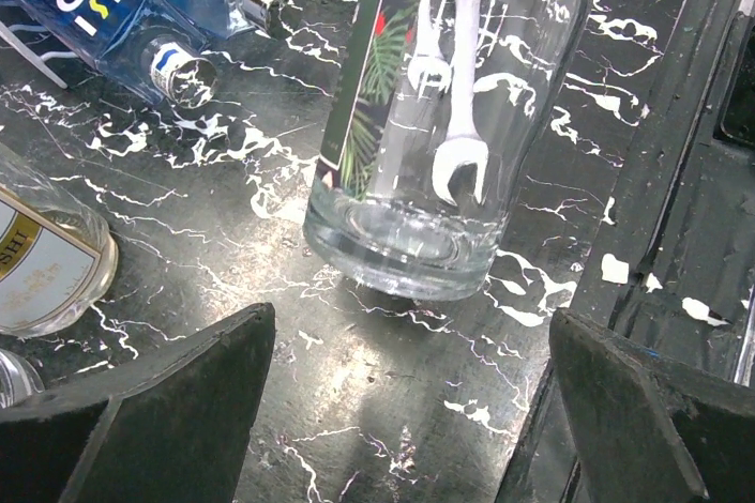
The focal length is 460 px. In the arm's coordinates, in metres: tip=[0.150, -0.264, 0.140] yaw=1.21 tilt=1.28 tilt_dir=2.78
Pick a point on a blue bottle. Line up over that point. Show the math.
Blue bottle: pixel (134, 37)
Spot straight below the gripper: (412, 378)
Error right in the image ≈ -0.166 m
Error up in the image ≈ 0.184 m
Image right, in the arm's axes = (cos(yaw), sin(yaw)) = (cos(1.21), sin(1.21)) = (0.353, 0.936)
Image up, in the arm's axes = (-sin(yaw), cos(yaw)) = (-0.936, 0.353)
Move = error right × image right + error up × image up = -0.166 × (0.353, 0.936) + 0.184 × (-0.936, 0.353) = (-0.231, -0.090) m
New position = tip + move = (0.150, -0.264) + (-0.231, -0.090) = (-0.081, -0.354) m
Length of the move = √((-0.231)² + (-0.090)²) = 0.248 m
Lined up before moving (within 0.02 m)? 0.248 ≥ 0.02, so no
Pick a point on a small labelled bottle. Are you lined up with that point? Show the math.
Small labelled bottle: pixel (43, 243)
Spot straight below the gripper: (412, 378)
Error right in the image ≈ -0.187 m
Error up in the image ≈ 0.056 m
Image right, in the arm's axes = (cos(yaw), sin(yaw)) = (cos(1.21), sin(1.21)) = (0.353, 0.936)
Image up, in the arm's axes = (-sin(yaw), cos(yaw)) = (-0.936, 0.353)
Move = error right × image right + error up × image up = -0.187 × (0.353, 0.936) + 0.056 × (-0.936, 0.353) = (-0.118, -0.155) m
New position = tip + move = (0.150, -0.264) + (-0.118, -0.155) = (0.032, -0.419) m
Length of the move = √((-0.118)² + (-0.155)²) = 0.195 m
Lined up (within 0.02 m)? 0.195 ≥ 0.02, so no
